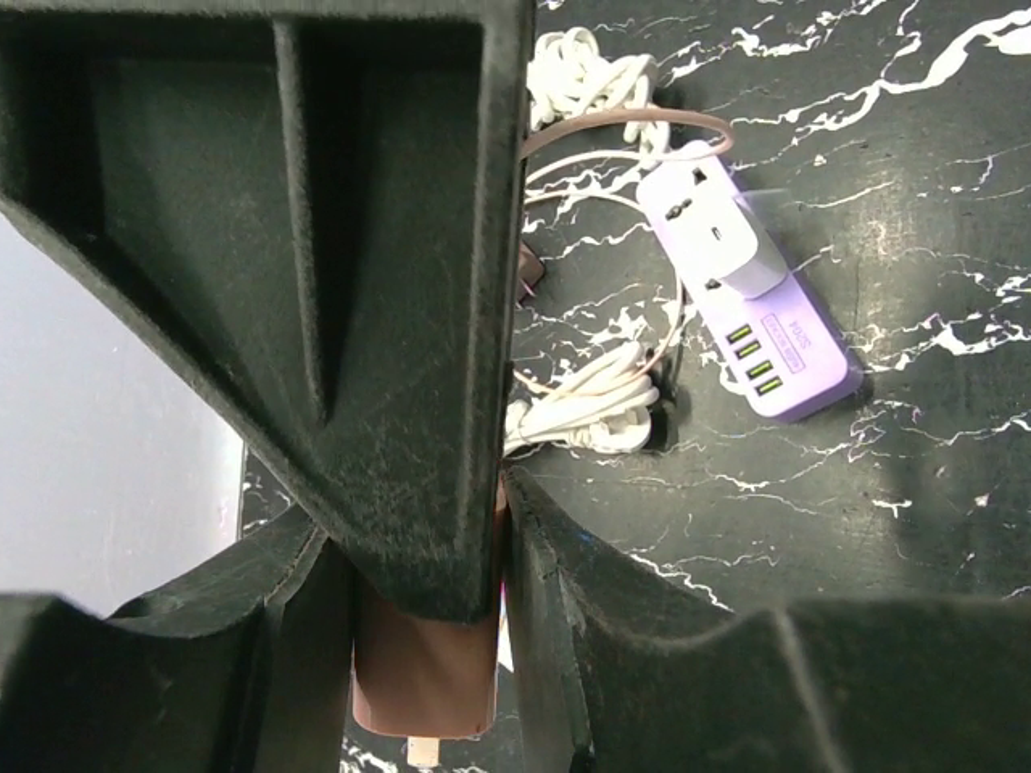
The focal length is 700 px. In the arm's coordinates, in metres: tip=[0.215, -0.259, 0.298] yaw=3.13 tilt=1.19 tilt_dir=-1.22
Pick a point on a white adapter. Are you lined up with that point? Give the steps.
White adapter: pixel (732, 258)
Where the gripper would land if lowered straight down: (799, 498)
Gap right in the picture: about 0.000 m
Gap up in the picture: about 0.109 m
Picture right, in the arm's axes = (cos(yaw), sin(yaw)) = (cos(3.13), sin(3.13)) = (-1.000, 0.012)
Picture up, in the arm's axes = (-sin(yaw), cos(yaw)) = (-0.012, -1.000)
Move = gap right * picture right + gap up * picture up = 0.000 * (-1.000, 0.012) + 0.109 * (-0.012, -1.000) = (-0.001, -0.109) m
New position = tip + move = (0.215, -0.259) + (-0.001, -0.109) = (0.214, -0.368) m
Length of the move = sqrt((-0.001)^2 + (-0.109)^2) = 0.109 m
Lined up (within 0.02 m)? 0.109 >= 0.02, so no
